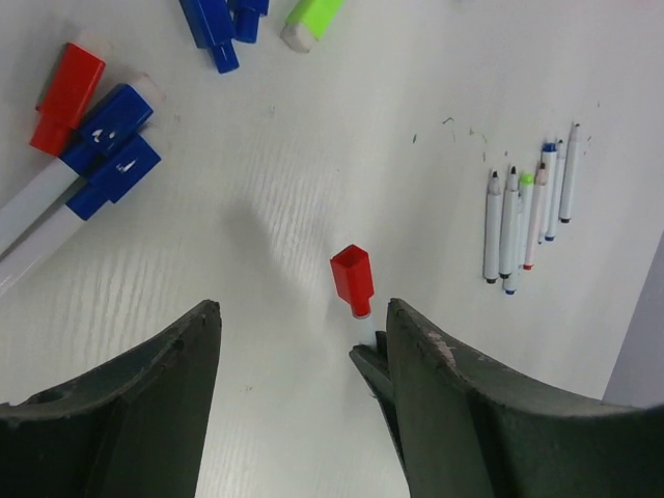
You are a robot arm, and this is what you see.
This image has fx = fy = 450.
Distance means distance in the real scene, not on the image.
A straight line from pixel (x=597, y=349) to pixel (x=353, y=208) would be 48.8 centimetres long.
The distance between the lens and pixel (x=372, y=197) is 25.0 centimetres.
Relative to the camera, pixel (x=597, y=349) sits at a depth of 57.8 centimetres.
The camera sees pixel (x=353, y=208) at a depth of 24.2 centimetres.
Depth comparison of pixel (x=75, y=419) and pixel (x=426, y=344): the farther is pixel (x=426, y=344).
